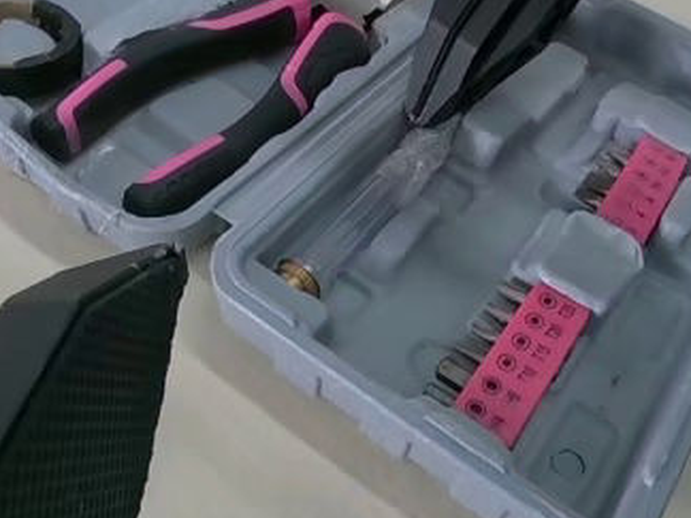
the pink bit strip at (525, 359) aperture needed ... 1.6 centimeters.
point-to-point distance the pink bit strip at (525, 359)–the pliers at (327, 18) ... 13.2 centimeters.
the pink bit strip at (525, 359) z-depth ... 20.1 centimeters.
